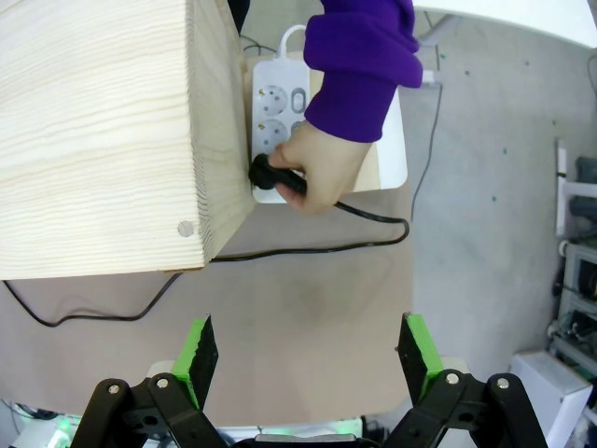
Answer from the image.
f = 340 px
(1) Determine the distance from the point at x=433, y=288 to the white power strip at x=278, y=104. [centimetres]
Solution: 136.7 centimetres
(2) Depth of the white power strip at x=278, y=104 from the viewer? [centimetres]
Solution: 38.3 centimetres
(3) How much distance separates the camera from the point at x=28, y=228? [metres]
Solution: 0.149 metres
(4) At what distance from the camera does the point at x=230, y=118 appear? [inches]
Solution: 10.8 inches
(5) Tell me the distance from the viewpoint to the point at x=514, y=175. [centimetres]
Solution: 142.6 centimetres
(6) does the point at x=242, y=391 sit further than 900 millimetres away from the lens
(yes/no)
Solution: no
